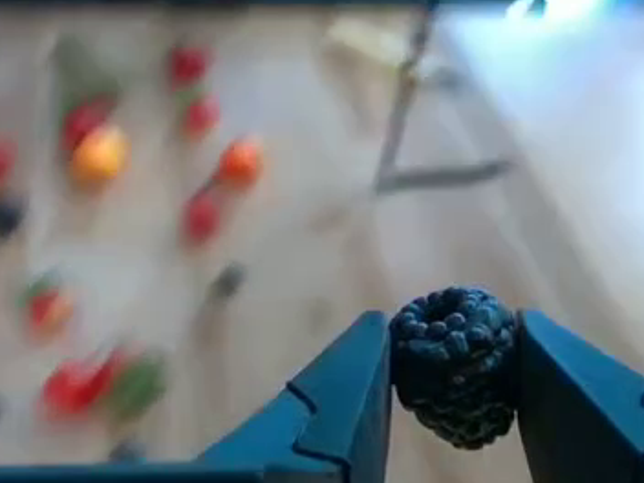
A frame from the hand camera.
<question>Quick one: depth of the spot at (216, 429) (cm)?</question>
<answer>33.4</answer>
<question>Relative to the dark blackberry at (456, 364), how far back does the spot at (266, 205) sit (cm)?</question>
<answer>34.7</answer>
<question>Between the spot at (430, 26) and the berry at (414, 375), which is at greater depth?</question>
<answer>spot at (430, 26)</answer>
<question>Give me the depth of the spot at (467, 132). (in cm)</question>
<answer>51.4</answer>
<question>distance from camera to the spot at (617, 394) (cm)?</question>
<answer>6.9</answer>
